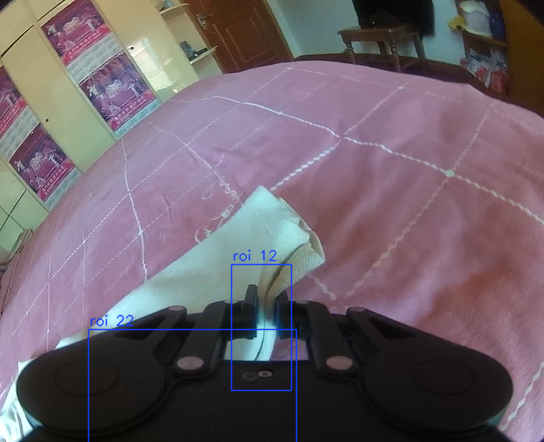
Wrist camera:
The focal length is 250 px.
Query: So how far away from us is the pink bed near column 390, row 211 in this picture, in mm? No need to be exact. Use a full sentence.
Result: The camera is 183 millimeters from the pink bed near column 390, row 211.
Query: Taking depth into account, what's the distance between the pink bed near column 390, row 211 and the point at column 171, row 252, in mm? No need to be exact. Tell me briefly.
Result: Somewhere around 219 millimeters.
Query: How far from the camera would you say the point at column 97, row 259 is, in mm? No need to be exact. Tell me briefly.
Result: It's 341 millimeters away.
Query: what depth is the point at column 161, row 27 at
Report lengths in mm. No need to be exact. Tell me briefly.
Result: The point at column 161, row 27 sits about 1203 millimeters away.
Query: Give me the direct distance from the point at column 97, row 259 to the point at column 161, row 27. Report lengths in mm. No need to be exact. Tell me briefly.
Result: Looks like 1756 millimeters.
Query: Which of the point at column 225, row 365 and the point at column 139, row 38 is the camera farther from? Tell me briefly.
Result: The point at column 139, row 38, by depth.
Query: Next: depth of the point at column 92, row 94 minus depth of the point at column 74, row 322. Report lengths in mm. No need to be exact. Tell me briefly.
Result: 928 millimeters farther.
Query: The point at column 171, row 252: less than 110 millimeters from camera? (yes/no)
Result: No
